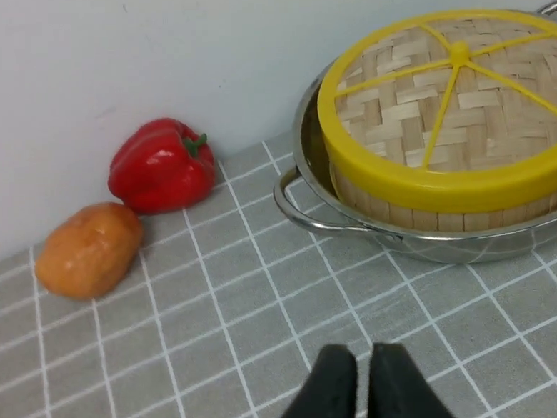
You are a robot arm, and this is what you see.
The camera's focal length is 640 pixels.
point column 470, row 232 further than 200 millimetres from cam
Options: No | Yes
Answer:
Yes
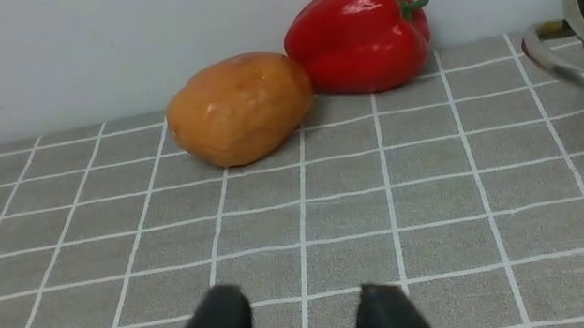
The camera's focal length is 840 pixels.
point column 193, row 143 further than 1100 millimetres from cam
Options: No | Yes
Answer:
No
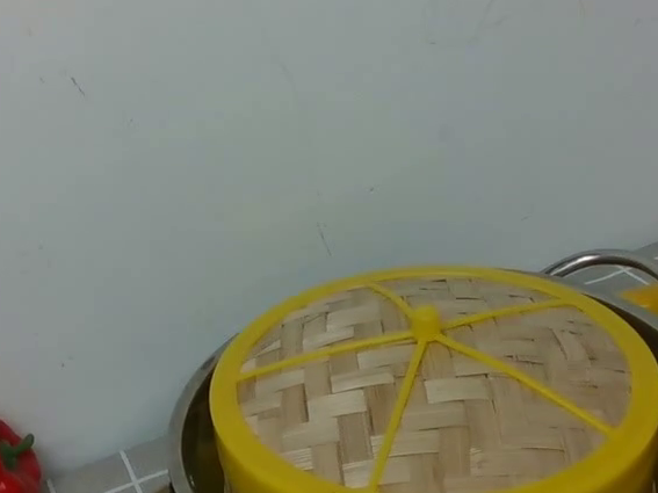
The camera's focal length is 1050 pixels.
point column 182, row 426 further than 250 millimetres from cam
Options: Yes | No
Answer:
Yes
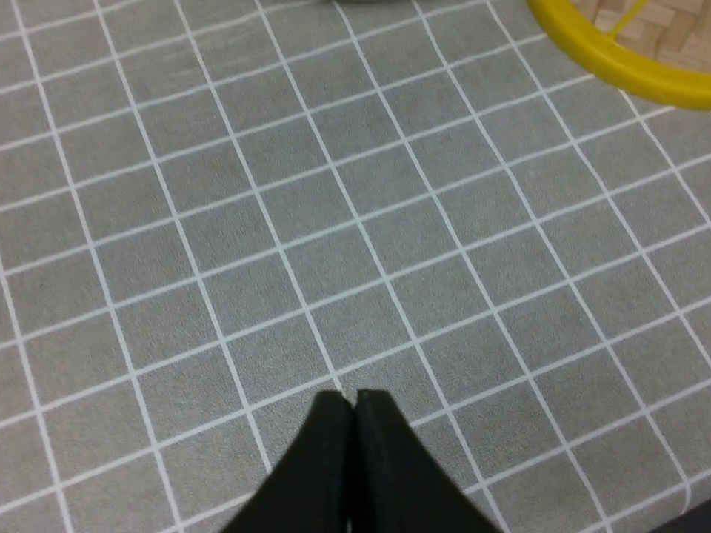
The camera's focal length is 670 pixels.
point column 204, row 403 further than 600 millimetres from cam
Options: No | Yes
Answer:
No
